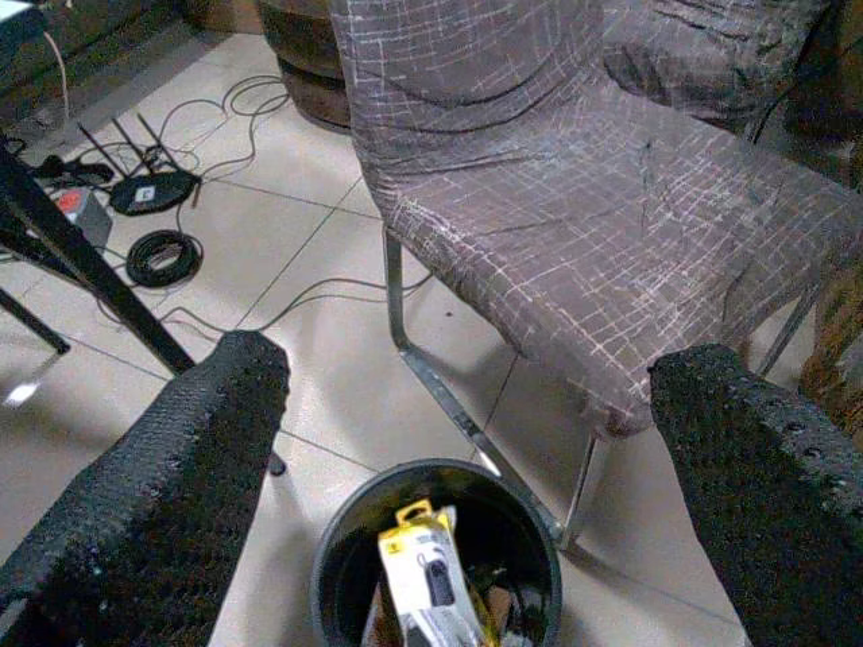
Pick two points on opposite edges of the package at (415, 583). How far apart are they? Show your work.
Real size ~ 8.6 cm
Opposite edges: (389, 590), (462, 572)
Size in the image = sqrt((462 - 389)**2 + (590 - 572)**2) = 75 px
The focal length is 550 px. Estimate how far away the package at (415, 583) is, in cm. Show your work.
Distance from the camera = focal length * real size / size in the image = 550 * 8.6 / 75 = 63.1 cm
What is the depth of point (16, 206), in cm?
42.5
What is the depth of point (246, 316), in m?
1.086
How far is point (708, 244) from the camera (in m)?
0.538
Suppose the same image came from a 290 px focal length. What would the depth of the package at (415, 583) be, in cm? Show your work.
Distance from the camera = focal length * real size / size in the image = 290 * 8.6 / 75 = 33.3 cm
